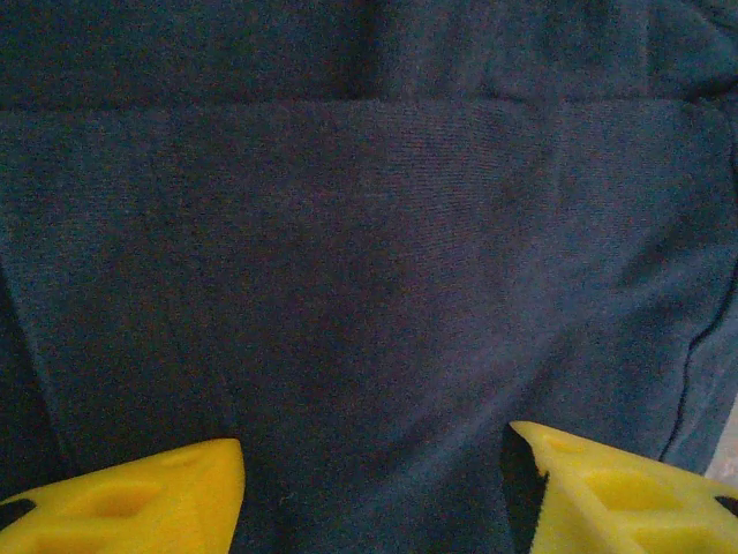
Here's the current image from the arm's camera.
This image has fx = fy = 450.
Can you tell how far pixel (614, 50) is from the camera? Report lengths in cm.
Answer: 12.3
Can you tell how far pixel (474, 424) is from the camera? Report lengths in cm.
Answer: 12.8
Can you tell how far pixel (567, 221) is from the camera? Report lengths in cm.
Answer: 13.0
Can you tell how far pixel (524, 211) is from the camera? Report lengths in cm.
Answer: 11.9
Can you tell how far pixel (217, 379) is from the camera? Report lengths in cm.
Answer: 8.8
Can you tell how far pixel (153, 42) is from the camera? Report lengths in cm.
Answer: 7.3
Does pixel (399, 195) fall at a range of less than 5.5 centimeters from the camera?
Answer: nope
